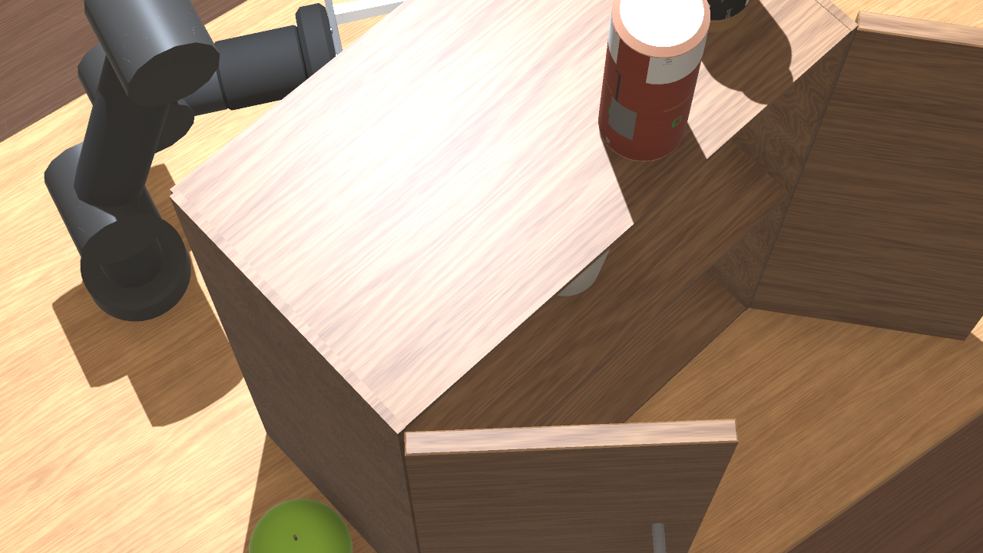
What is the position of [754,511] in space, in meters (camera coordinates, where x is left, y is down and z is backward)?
(-0.221, 0.198, -1.450)

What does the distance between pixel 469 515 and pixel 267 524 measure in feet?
1.066

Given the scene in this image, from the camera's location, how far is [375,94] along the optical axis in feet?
3.458

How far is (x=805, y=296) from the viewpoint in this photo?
57.98 inches

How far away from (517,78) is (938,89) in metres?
0.282

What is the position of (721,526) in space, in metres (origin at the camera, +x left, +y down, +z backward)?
(-0.193, 0.209, -1.445)

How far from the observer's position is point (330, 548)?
4.489ft

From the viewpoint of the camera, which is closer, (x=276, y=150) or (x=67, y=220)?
(x=276, y=150)

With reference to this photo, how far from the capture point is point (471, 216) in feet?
3.357

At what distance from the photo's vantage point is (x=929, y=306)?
4.755ft

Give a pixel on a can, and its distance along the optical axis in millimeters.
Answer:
(651, 74), 934 millimeters

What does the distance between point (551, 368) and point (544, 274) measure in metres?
0.240

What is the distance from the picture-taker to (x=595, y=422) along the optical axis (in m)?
1.473

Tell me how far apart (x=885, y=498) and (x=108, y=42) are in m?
1.275

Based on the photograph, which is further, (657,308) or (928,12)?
(928,12)

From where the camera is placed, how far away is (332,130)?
3.428 ft

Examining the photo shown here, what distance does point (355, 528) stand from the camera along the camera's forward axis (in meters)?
1.443

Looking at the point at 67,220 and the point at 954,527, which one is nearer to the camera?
the point at 67,220
